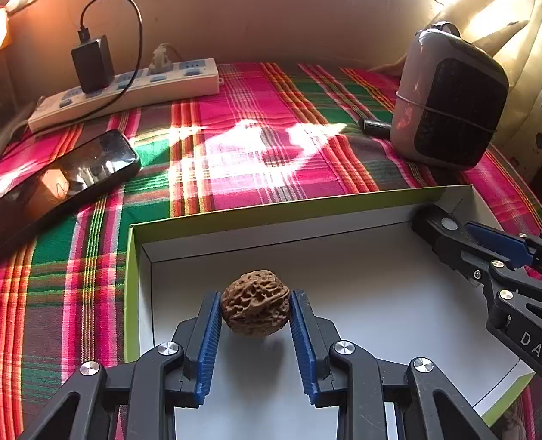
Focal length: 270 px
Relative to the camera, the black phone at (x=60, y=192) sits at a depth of 6.2 inches.
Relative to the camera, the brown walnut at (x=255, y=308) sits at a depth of 4.0 inches.
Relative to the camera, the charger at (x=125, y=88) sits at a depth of 9.2 inches.
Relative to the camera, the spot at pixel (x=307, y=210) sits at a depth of 5.5 inches.
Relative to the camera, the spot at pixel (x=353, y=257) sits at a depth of 6.1 inches.
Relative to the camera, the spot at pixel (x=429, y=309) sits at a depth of 5.4 inches.
